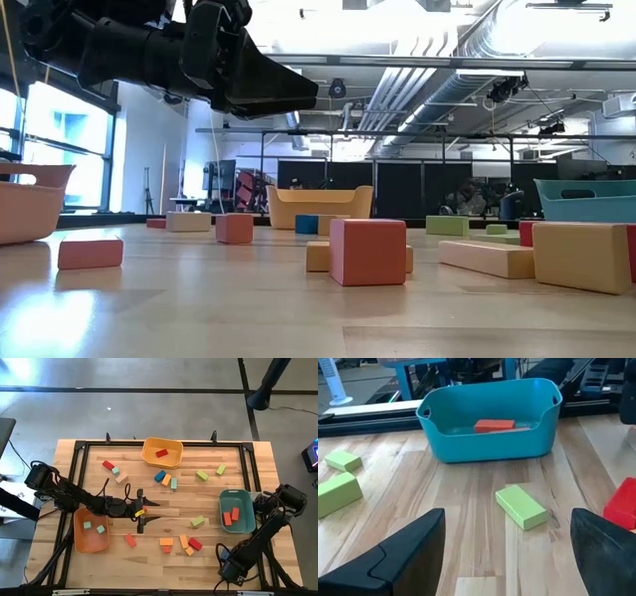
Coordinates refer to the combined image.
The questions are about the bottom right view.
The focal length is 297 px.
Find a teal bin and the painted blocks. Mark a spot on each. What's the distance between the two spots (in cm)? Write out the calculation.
Teal bin: at (488, 447), depth ≈ 41.3 cm
Painted blocks: at (523, 506), depth ≈ 31.9 cm
Offset in the image plane ≈ 8.0 cm
Depth offset = 41.3 - 31.9 = 9.4 cm
Total distance = √(offset in the image plane² + depth offset²) = √(8.0² + 9.4²) = 12.3 cm
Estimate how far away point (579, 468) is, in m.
0.39
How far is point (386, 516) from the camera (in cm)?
35.3
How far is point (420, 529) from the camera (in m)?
0.09
